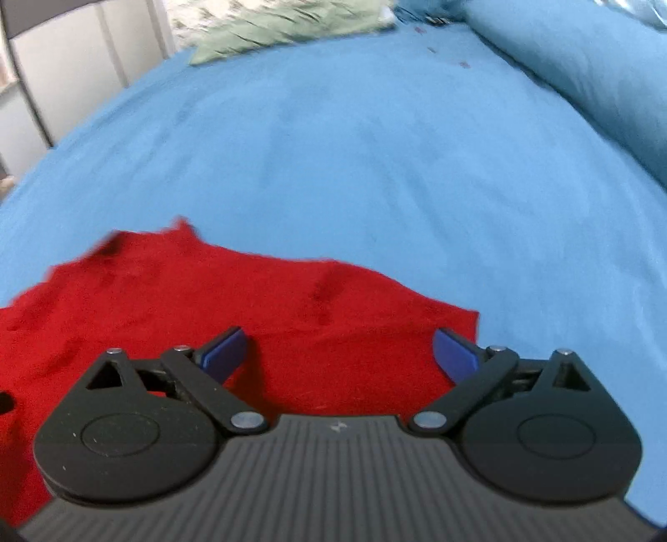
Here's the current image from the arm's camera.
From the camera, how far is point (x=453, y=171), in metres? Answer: I'd say 0.224 m.
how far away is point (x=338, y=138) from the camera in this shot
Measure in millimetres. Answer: 281 mm from the camera.
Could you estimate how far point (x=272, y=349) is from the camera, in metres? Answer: About 0.140 m from the camera.
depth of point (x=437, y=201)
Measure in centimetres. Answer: 20.1 cm.
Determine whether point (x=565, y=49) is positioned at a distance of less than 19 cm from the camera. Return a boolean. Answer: False
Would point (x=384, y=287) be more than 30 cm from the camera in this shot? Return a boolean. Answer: False
